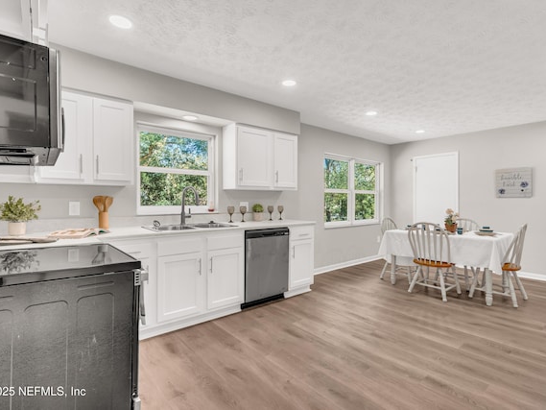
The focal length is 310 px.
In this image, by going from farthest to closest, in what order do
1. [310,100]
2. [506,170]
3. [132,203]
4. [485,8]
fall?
[506,170]
[310,100]
[132,203]
[485,8]

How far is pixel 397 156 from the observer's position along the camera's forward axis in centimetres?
652

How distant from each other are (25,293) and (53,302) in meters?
0.11

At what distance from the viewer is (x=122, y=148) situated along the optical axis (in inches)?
114

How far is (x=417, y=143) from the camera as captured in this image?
6.14m

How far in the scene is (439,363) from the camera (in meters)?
2.25

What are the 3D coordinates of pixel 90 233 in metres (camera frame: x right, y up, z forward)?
(-1.47, -0.23, 2.55)

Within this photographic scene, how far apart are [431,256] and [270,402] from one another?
2845 mm

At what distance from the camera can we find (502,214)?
4.98 metres

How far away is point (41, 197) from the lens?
2.74m

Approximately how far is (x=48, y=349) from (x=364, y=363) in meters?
1.97

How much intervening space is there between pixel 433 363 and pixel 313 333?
100cm

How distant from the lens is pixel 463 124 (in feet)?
15.7

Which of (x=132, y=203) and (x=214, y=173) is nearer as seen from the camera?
(x=132, y=203)

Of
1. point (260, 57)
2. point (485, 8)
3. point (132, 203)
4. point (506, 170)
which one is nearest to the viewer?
point (485, 8)

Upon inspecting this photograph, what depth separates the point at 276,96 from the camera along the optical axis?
3.76m

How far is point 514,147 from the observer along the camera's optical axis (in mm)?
4835

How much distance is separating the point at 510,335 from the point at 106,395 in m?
3.18

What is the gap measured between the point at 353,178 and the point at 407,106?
214 cm

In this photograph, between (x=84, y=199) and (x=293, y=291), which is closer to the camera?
(x=84, y=199)

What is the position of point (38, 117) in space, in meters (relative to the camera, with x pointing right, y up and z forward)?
(-0.95, 0.36, 1.29)

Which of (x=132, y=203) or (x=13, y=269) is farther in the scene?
(x=132, y=203)

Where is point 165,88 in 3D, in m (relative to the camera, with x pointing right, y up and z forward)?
(-1.09, 1.18, 3.17)
